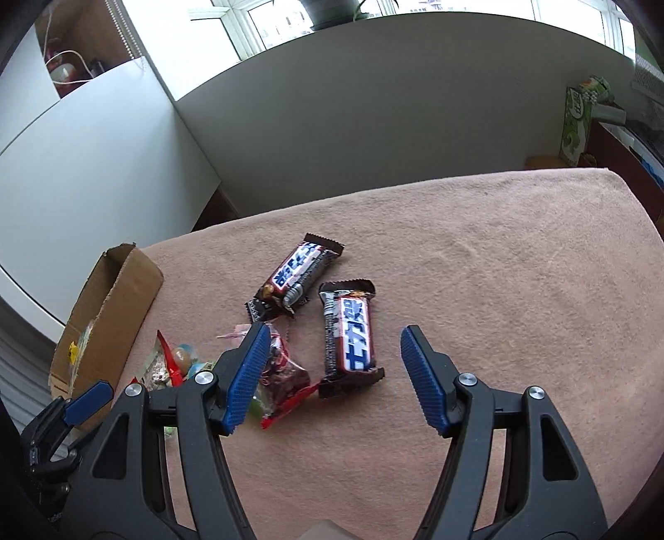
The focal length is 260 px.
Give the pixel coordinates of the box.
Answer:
(112,299)

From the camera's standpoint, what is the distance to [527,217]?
17.0 centimetres

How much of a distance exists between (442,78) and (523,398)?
64.1cm

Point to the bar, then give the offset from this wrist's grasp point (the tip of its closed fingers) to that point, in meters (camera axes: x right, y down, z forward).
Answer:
[351, 335], offset (0.010, 0.006, 0.016)

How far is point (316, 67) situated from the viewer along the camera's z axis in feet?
1.52

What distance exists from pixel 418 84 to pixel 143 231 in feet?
2.35

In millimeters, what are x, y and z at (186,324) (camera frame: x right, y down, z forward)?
(-147, 63, 220)

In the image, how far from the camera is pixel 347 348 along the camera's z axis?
0.455 ft

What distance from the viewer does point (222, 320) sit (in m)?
0.21

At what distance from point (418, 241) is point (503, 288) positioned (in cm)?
7.7

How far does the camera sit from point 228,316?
0.21 m

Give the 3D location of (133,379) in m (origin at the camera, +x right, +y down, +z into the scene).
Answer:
(-0.215, 0.127, 0.191)

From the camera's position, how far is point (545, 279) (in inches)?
5.36

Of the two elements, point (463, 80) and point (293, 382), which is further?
point (463, 80)

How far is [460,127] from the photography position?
537 millimetres

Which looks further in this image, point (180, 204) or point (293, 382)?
point (180, 204)

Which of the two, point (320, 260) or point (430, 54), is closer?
point (320, 260)

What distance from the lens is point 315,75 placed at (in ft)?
1.57

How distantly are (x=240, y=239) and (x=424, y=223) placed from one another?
192 mm
